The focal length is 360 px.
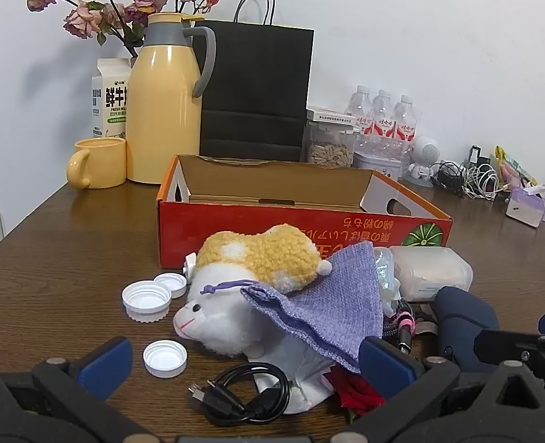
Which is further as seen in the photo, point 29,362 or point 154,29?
point 154,29

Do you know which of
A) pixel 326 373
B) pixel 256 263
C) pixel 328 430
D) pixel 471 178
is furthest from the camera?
pixel 471 178

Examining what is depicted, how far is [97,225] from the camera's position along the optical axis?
1.389ft

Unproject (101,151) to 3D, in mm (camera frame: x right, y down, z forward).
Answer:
(-283, -123, 541)

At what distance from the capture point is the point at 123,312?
26.9 centimetres

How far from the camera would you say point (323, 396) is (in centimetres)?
20.4

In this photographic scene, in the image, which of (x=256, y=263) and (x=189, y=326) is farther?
(x=256, y=263)

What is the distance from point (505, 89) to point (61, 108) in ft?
4.164

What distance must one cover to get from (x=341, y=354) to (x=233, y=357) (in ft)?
0.292

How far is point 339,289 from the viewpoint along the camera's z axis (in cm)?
27.6

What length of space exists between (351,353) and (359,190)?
17.39 inches

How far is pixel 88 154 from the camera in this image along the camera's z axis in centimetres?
52.9

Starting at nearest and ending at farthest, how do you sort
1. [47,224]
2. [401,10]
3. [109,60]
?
1. [47,224]
2. [109,60]
3. [401,10]

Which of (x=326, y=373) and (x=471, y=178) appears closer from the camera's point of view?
(x=326, y=373)

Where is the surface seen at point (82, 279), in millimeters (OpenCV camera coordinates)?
(-183, 54, 305)

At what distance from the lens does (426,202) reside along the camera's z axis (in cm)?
43.4

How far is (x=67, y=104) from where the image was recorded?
2.458 feet

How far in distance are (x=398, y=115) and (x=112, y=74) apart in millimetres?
684

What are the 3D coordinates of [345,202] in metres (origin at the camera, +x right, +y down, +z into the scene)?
(0.124, -0.034, 0.595)

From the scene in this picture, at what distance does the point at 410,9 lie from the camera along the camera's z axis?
78.0 centimetres

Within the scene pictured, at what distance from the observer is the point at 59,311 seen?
0.834 feet

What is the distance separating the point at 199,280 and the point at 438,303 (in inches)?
8.43

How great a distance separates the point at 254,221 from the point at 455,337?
8.07 inches
